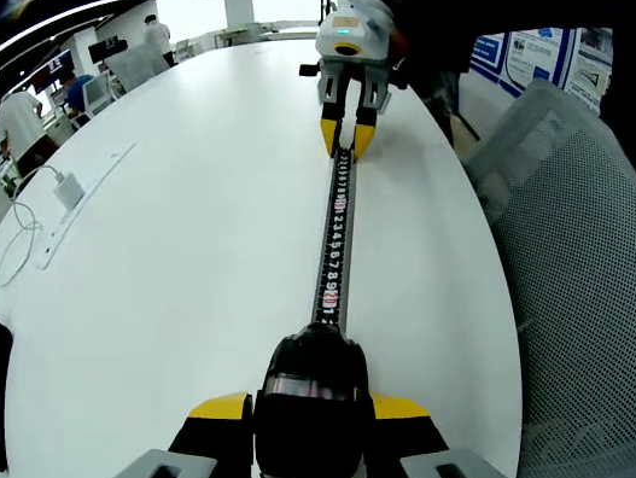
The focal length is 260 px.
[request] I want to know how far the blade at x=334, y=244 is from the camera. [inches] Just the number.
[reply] 8.7
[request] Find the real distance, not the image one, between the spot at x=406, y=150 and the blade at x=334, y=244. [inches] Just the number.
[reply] 8.5
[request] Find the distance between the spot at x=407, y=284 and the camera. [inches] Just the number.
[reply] 8.1
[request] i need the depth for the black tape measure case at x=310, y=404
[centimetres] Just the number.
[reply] 7.5
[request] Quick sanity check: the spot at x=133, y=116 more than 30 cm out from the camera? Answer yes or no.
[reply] yes
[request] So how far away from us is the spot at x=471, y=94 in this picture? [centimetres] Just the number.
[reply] 184.4
